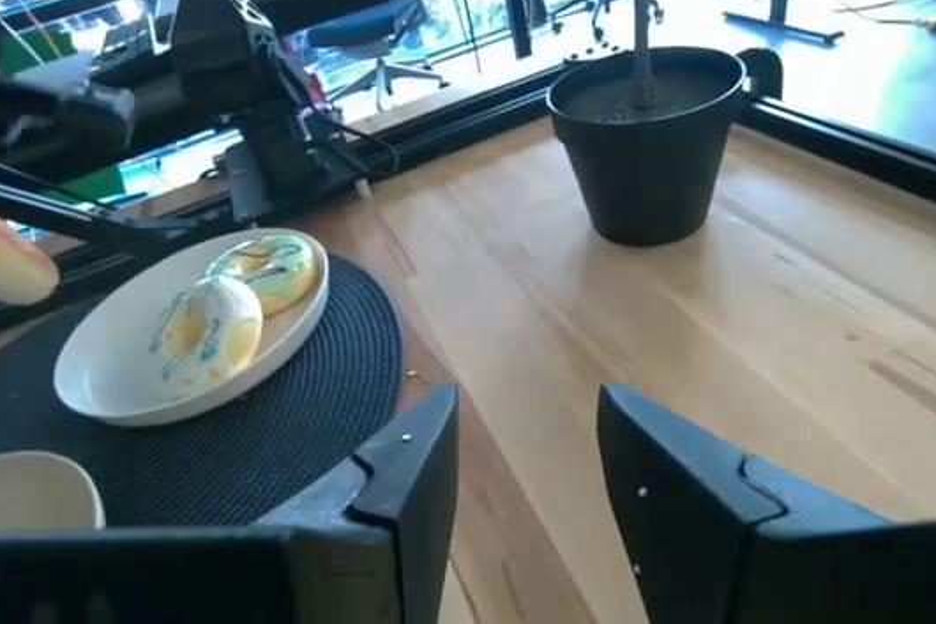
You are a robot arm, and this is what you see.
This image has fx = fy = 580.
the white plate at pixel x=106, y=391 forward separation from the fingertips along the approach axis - 249 mm
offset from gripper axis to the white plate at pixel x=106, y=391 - left by 268 mm / down by 135 mm
